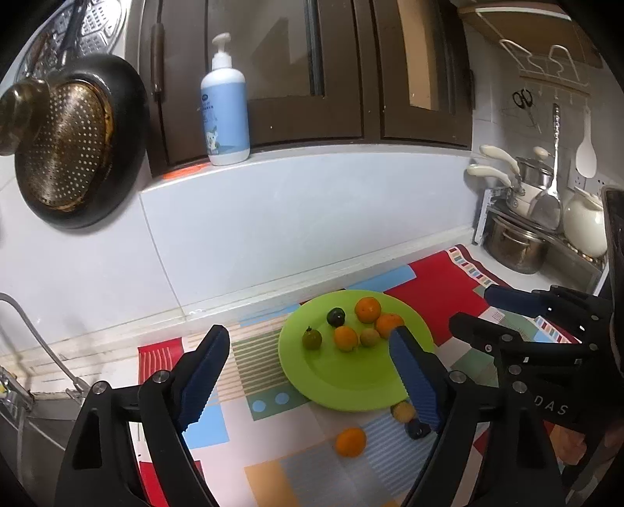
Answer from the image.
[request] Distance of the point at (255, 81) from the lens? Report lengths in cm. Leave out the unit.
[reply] 28.3
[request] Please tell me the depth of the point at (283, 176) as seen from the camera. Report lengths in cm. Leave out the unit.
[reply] 30.3
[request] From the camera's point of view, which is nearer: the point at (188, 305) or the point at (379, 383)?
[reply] point at (379, 383)
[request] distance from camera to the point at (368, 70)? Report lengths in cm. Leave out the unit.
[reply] 32.0
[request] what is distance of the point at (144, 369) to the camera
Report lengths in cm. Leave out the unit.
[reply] 27.5
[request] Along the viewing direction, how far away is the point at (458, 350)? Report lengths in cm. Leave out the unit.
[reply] 29.3
